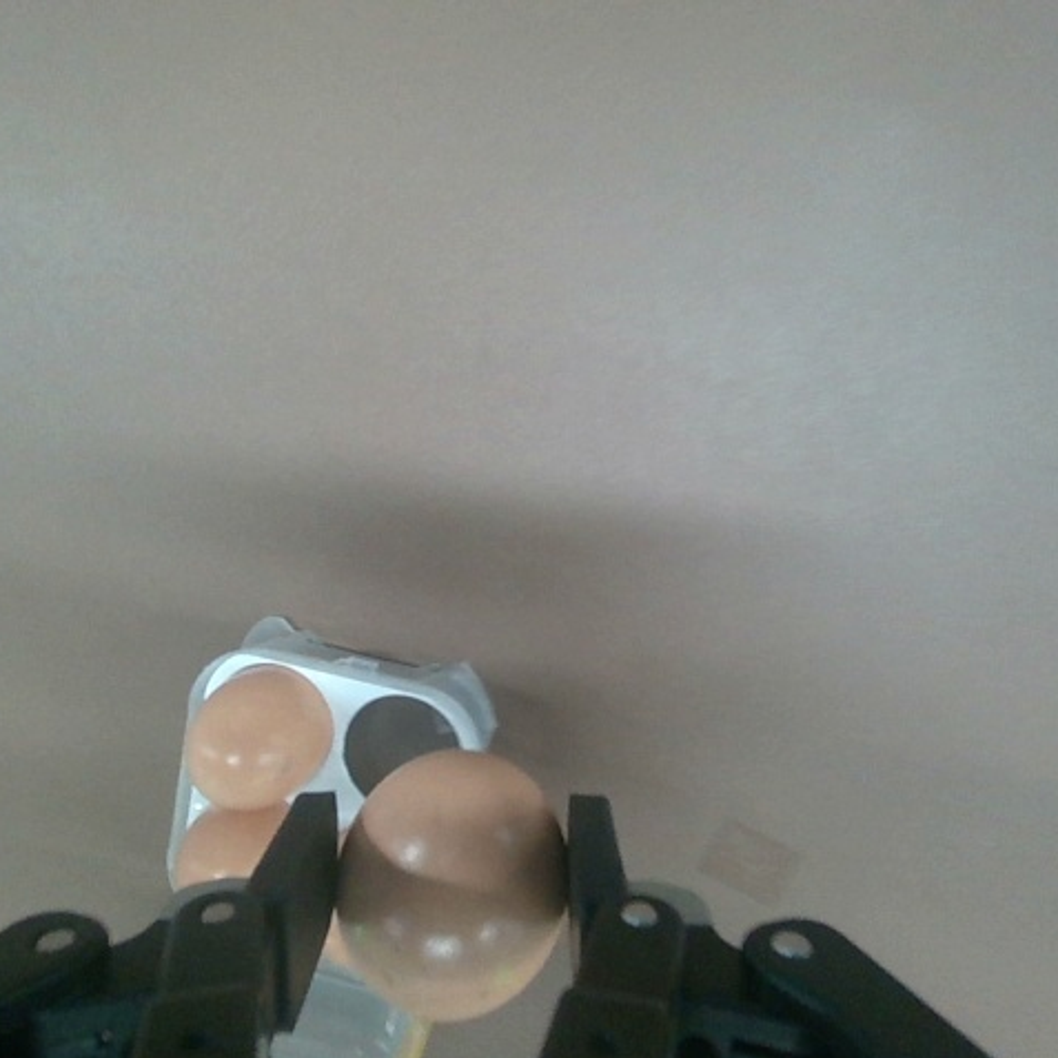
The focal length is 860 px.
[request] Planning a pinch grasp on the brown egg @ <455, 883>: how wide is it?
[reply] Best guess: 41 mm.
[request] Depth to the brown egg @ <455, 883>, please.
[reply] It's roughly 143 mm from the lens.
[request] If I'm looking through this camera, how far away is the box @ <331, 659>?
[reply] Approximately 294 mm.
